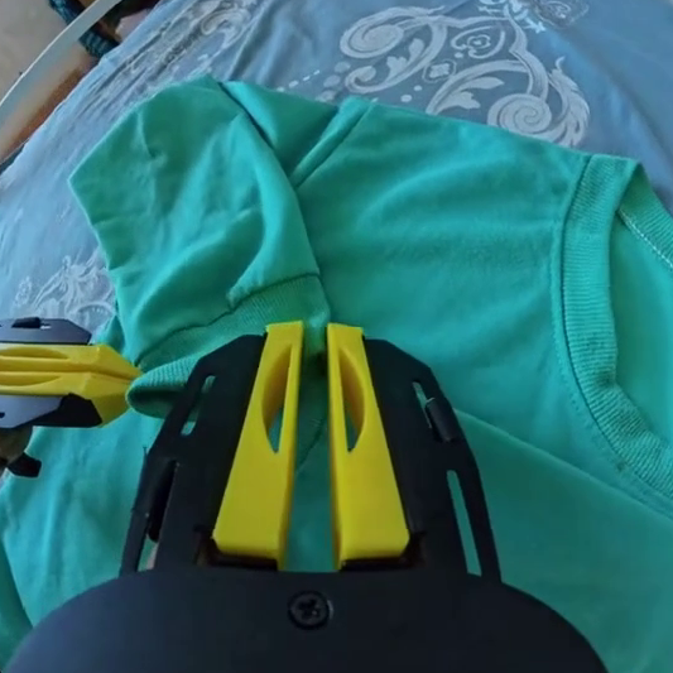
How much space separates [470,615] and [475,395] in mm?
216

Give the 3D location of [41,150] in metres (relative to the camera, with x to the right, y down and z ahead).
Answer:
(-0.702, -0.451, 0.595)

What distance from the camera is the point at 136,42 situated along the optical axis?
0.584 m

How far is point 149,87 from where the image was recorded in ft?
1.626

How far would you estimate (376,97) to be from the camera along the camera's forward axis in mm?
340

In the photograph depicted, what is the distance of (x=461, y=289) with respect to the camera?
0.265 meters

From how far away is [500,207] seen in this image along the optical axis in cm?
26.7

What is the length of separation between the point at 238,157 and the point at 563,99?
0.349m

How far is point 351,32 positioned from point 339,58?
0.065 metres

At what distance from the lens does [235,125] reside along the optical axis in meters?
0.342

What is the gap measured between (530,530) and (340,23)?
0.626m

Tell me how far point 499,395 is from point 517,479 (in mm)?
60

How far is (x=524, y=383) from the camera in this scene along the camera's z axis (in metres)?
0.237

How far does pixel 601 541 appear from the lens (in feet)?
0.610

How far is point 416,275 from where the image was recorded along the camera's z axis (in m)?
0.278

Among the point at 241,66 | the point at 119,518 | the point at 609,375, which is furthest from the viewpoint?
the point at 241,66

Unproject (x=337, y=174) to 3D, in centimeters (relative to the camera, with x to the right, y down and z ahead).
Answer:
(0.2, -15.1, 31.2)

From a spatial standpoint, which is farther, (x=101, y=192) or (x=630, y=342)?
(x=101, y=192)

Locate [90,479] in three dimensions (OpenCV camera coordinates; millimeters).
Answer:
(-290, 170, 337)

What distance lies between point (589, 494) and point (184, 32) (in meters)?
0.931

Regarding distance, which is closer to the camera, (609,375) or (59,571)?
(609,375)

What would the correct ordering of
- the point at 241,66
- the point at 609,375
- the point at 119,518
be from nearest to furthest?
the point at 609,375 → the point at 119,518 → the point at 241,66

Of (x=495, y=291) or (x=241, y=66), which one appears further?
(x=241, y=66)
